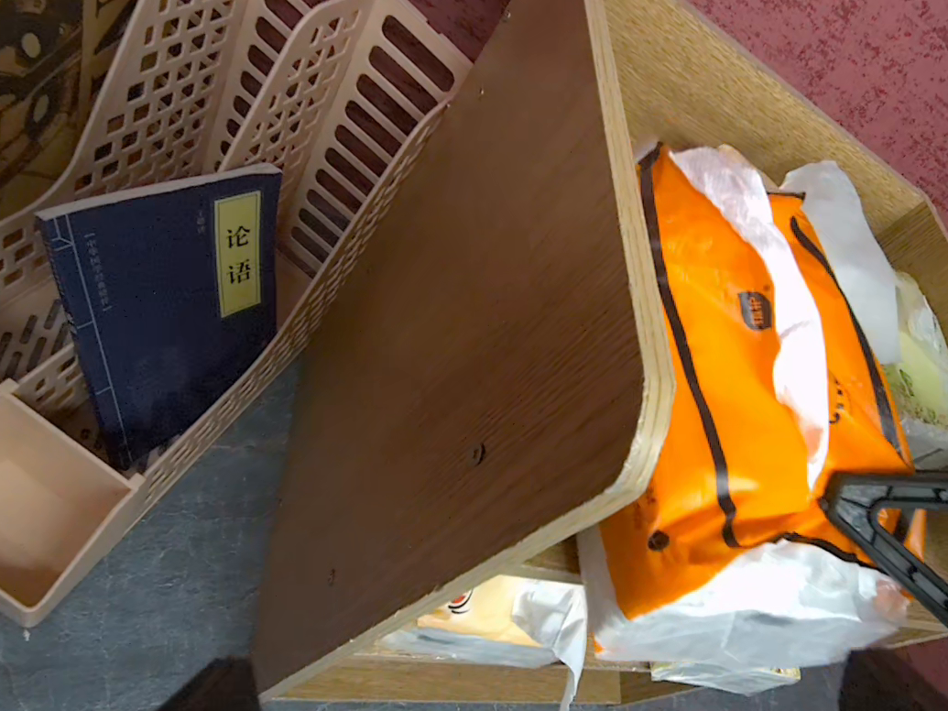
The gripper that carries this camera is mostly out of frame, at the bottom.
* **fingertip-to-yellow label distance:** 386 millimetres
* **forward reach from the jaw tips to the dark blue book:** 294 millimetres
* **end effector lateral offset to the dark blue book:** left: 239 millimetres
